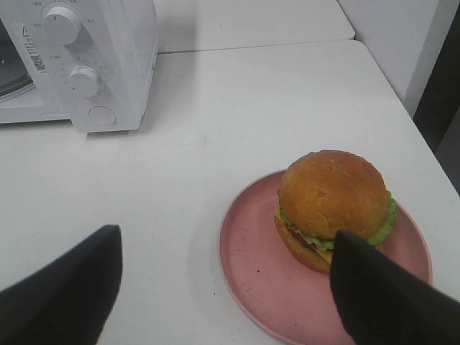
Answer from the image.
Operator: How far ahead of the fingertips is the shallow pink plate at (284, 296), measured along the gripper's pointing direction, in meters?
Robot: 0.181 meters.
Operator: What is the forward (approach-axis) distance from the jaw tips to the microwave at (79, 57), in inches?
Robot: Roughly 13.8 inches ahead of the tips.
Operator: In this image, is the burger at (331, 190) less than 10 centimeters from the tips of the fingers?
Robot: no
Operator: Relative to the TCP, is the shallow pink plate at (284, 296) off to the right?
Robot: yes
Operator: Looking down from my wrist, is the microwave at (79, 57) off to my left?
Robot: yes
